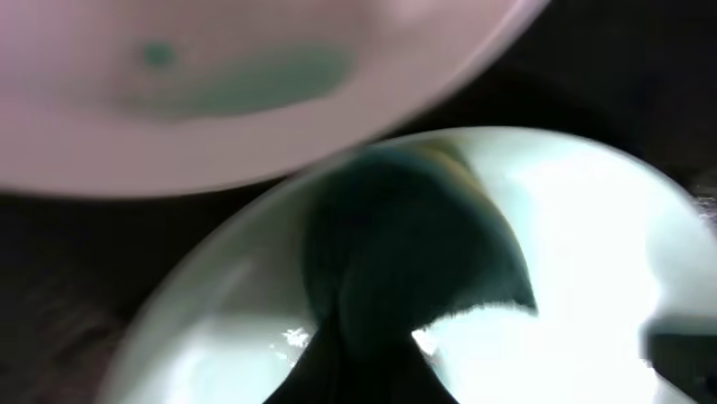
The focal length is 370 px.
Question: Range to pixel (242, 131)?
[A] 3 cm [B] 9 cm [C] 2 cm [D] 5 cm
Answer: B

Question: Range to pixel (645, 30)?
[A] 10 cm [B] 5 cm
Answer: A

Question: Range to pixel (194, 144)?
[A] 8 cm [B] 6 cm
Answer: A

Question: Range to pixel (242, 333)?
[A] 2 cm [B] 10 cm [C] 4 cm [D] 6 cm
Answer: B

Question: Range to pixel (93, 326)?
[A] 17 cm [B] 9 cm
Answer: B

